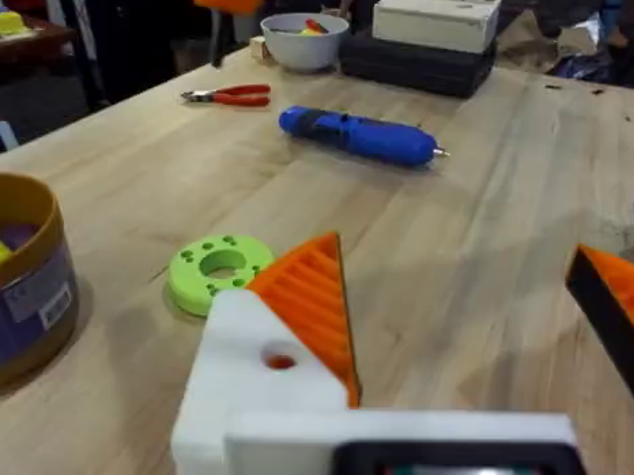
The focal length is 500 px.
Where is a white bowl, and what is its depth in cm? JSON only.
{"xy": [306, 53], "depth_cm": 82.7}
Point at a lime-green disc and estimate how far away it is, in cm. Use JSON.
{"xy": [218, 263], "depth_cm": 42.9}
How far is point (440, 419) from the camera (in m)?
0.104
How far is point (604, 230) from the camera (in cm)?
50.3
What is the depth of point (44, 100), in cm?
312.1
